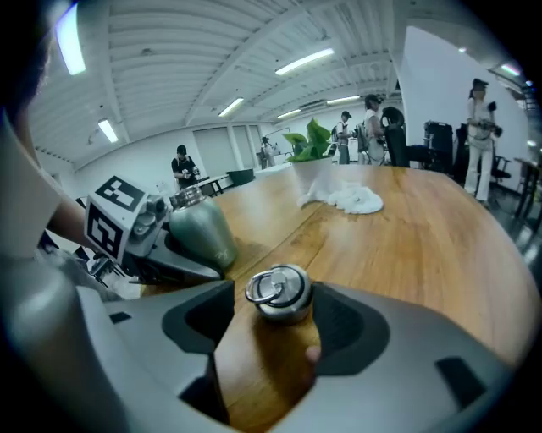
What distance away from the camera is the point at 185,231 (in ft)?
0.41

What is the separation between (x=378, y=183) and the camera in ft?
1.09

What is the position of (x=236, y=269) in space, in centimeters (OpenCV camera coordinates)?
(-4.9, 7.1, 16.9)

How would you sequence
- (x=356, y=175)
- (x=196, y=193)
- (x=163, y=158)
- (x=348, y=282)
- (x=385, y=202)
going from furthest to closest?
(x=163, y=158) → (x=356, y=175) → (x=385, y=202) → (x=196, y=193) → (x=348, y=282)

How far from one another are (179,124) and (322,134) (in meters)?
5.25

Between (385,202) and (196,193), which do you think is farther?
(385,202)

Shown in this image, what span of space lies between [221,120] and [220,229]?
581.8 cm

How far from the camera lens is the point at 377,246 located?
5.61 inches

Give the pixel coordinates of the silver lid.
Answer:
[278,294]

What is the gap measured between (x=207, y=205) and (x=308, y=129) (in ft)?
0.97

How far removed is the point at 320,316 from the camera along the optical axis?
70mm

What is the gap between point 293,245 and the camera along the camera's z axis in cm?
18.9

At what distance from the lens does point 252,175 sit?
17.740 feet

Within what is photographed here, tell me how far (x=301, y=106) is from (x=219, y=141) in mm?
3639

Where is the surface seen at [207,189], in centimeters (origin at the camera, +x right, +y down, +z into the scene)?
(-232.9, -108.9, 430.5)

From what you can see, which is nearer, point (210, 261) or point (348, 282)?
point (348, 282)

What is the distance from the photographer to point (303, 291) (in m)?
0.08

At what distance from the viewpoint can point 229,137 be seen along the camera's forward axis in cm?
455.9
